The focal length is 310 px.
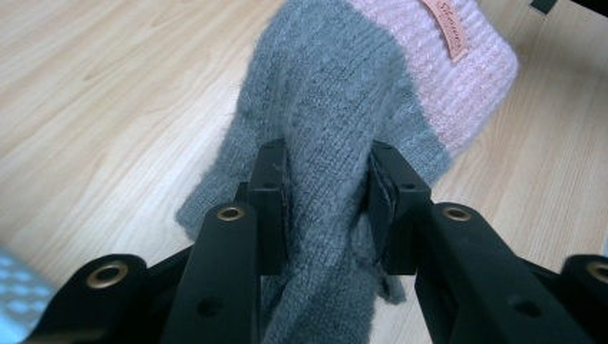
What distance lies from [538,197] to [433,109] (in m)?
0.207

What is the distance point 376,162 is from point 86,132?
9.45 inches

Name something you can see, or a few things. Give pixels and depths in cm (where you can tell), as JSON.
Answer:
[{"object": "wooden counter", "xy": [108, 92], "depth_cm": 25.4}, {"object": "small sewn label", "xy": [446, 27]}]

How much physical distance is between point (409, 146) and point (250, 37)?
0.771 feet

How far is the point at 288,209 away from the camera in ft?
0.296

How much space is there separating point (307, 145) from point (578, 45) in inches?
15.40

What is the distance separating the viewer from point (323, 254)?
3.42 inches

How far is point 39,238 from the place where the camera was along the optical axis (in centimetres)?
20.4

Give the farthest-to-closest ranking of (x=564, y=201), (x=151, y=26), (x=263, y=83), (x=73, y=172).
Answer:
(x=151, y=26) → (x=564, y=201) → (x=73, y=172) → (x=263, y=83)

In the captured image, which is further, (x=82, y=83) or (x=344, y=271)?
(x=82, y=83)

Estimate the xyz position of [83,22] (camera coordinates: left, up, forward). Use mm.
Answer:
(201, 138, 283)

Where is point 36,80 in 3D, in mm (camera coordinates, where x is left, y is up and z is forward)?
(219, 75, 253)

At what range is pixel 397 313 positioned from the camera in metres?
0.204

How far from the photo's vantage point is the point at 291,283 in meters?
0.086

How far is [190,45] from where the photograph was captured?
0.925 ft

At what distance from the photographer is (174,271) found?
0.068 m

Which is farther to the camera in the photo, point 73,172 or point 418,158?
point 73,172

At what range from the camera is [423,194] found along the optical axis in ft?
0.252
